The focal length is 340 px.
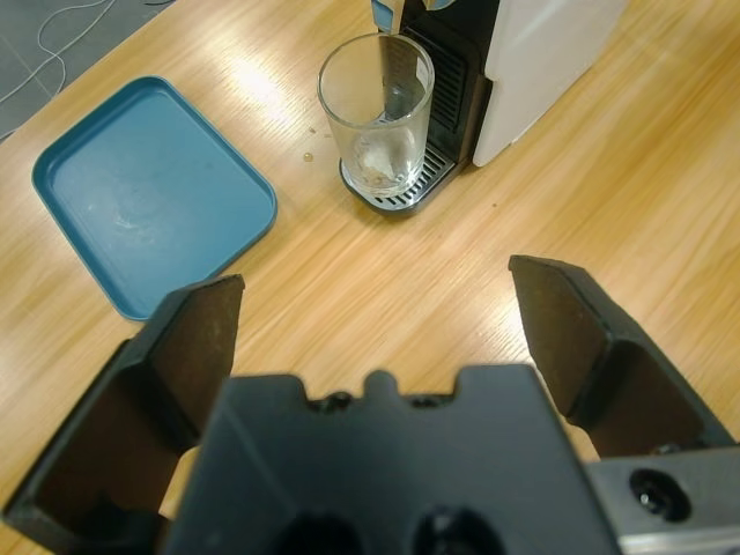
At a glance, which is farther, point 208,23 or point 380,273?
point 208,23

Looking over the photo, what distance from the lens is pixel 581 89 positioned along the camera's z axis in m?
0.324

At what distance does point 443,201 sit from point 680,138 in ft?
0.729

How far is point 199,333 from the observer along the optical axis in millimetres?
93

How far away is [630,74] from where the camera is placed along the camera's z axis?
0.324m

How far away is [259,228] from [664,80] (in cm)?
40.8

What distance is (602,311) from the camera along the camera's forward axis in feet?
0.262

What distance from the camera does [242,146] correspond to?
33.8cm

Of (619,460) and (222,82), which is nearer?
(619,460)

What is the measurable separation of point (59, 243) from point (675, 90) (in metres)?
0.606

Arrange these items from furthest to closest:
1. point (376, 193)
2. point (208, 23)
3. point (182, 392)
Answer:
1. point (208, 23)
2. point (376, 193)
3. point (182, 392)

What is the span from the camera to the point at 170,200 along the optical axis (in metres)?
0.326

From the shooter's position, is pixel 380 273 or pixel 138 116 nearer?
pixel 380 273

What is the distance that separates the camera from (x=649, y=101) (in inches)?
12.39

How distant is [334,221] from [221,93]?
0.642 feet

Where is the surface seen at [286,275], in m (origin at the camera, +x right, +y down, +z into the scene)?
(-0.080, -0.021, 0.301)

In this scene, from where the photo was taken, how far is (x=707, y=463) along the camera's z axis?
49 mm

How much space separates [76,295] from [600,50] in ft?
1.746

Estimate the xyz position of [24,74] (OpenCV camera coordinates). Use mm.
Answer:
(-1582, -1010, 1445)

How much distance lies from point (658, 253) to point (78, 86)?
61.0 centimetres

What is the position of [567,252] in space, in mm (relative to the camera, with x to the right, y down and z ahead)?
(158, -39, 286)

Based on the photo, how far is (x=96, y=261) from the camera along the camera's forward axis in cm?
31.5

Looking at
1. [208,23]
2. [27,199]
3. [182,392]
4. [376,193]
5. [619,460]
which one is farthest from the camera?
[208,23]
